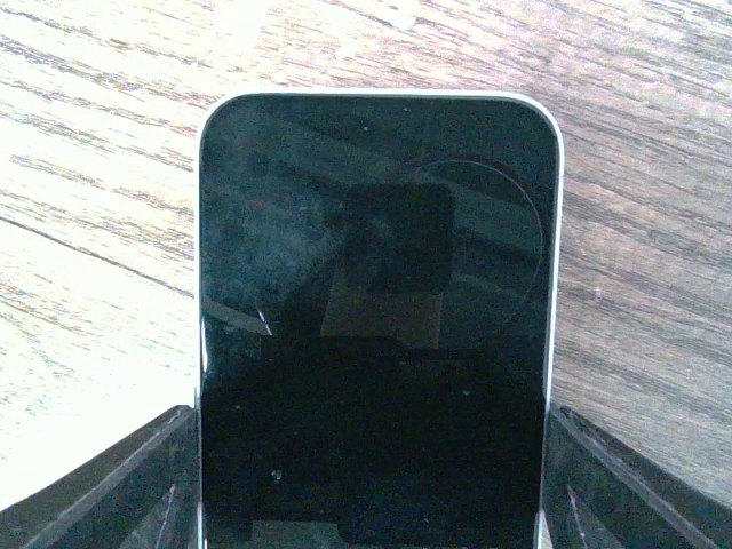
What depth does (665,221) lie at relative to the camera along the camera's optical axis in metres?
0.119

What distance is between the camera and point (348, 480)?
0.294ft

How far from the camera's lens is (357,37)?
0.124 m

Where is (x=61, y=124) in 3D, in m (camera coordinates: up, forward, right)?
(0.042, 0.124, -0.085)

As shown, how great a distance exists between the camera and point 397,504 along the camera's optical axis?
0.090m

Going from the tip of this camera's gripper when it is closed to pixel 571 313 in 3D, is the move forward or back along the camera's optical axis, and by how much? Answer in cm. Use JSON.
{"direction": "forward", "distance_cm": 2.3}

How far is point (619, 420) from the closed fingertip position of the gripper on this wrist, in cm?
6.9

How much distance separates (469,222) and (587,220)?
5.1 centimetres

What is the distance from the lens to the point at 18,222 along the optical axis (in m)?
0.123

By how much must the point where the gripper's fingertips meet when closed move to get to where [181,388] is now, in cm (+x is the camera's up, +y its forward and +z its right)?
(0.4, 2.4, -5.1)

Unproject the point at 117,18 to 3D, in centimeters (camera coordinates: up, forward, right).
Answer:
(7.3, 12.5, -7.0)

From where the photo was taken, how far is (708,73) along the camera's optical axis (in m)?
0.121

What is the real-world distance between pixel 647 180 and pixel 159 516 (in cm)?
13.9

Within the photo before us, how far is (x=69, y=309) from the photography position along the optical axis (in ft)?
0.397

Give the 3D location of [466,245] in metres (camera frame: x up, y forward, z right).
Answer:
(0.006, 0.088, 0.020)

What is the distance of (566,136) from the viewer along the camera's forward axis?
0.121 metres

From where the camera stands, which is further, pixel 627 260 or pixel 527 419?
pixel 627 260

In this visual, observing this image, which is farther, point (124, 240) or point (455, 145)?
point (124, 240)

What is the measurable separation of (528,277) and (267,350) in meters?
0.054

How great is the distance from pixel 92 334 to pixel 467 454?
0.102m

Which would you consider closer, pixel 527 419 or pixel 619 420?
pixel 527 419

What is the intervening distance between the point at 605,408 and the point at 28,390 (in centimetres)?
15.5

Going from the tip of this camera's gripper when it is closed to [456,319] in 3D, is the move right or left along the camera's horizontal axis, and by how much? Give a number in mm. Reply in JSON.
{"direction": "right", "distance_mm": 17}

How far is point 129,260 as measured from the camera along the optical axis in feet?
0.399

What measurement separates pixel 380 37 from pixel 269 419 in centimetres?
10.4
